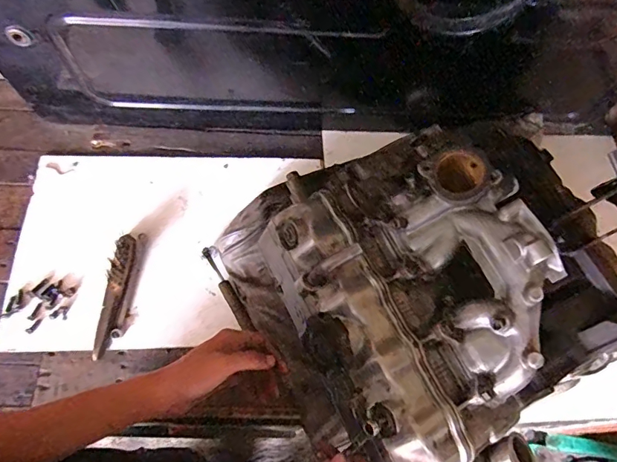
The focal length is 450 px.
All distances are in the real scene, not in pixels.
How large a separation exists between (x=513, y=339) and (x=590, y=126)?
0.653 m

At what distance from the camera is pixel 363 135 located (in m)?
0.895

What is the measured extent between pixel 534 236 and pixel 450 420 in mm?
197

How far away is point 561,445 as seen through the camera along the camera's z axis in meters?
1.233

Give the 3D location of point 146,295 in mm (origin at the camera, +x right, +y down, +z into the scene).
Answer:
(-268, 107, 755)

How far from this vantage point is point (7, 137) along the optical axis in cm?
85.8

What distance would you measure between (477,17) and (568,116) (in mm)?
329

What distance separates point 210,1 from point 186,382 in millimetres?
509

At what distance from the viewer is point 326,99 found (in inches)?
33.00

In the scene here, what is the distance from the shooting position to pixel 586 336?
0.548 meters

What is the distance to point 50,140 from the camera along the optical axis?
865 mm

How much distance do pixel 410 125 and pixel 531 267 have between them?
1.603ft

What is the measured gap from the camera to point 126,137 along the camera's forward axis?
884 millimetres

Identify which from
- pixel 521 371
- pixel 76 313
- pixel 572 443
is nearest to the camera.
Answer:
pixel 521 371

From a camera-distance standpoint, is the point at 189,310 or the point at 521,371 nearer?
the point at 521,371

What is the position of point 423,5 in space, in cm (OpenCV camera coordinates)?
(16.5, -32.3, 64.6)

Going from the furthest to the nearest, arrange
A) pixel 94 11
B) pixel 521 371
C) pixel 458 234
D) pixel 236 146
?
1. pixel 236 146
2. pixel 94 11
3. pixel 458 234
4. pixel 521 371

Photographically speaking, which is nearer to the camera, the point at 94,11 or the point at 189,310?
the point at 94,11

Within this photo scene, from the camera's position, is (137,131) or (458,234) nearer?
(458,234)

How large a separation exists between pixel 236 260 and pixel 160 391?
1.065 ft

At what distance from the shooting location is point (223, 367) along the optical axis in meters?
0.456

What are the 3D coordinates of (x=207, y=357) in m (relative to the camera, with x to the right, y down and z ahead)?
(-0.103, 0.129, 0.462)

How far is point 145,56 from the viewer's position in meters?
0.740
